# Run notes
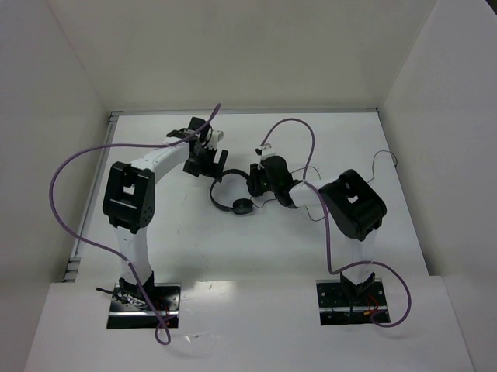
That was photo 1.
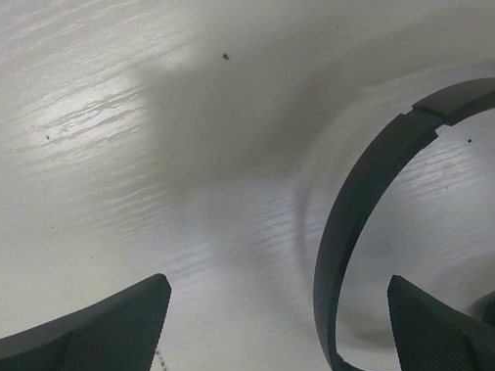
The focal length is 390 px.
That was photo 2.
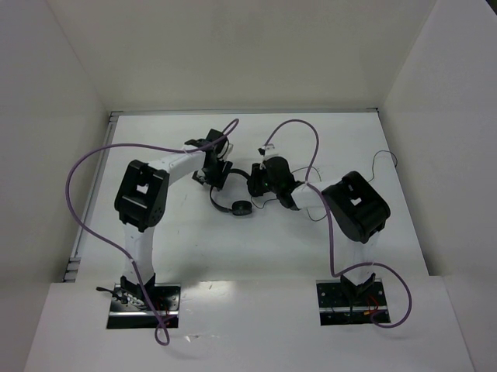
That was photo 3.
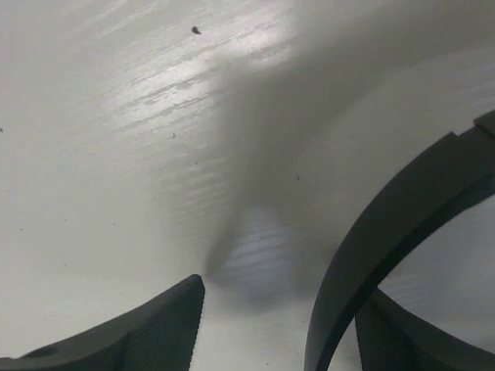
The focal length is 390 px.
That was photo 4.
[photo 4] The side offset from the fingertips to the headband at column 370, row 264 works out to 0.024m right.
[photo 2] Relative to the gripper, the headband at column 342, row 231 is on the right.
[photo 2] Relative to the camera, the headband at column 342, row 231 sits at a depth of 0.139m.
